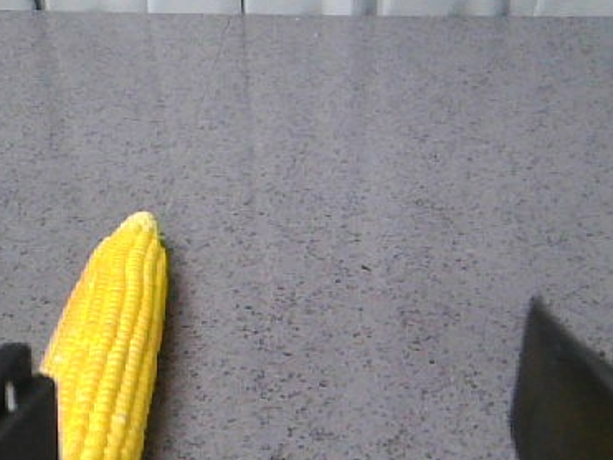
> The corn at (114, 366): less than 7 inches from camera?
Nope.
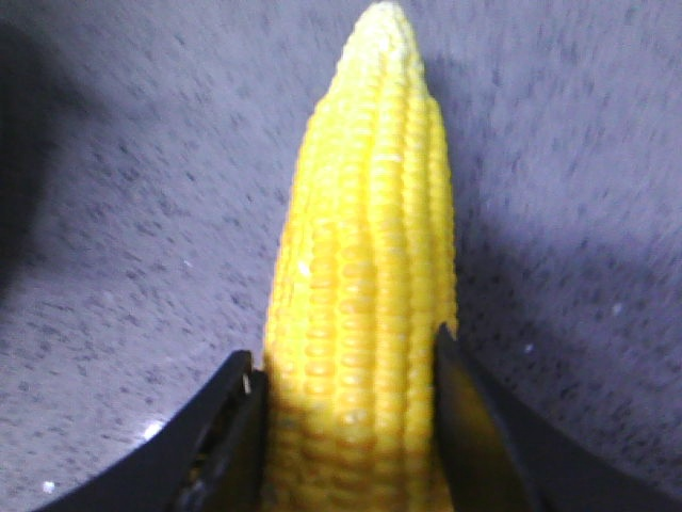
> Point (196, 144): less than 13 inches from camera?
Yep.
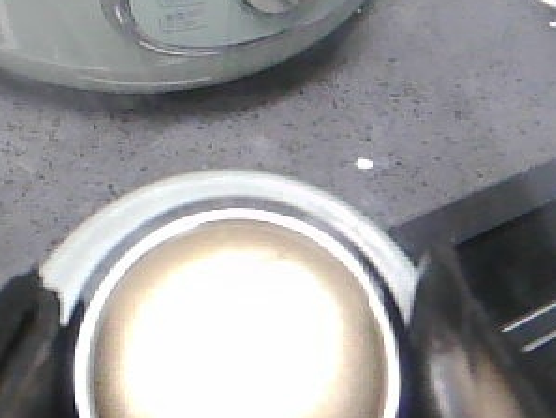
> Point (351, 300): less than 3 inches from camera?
Nope.
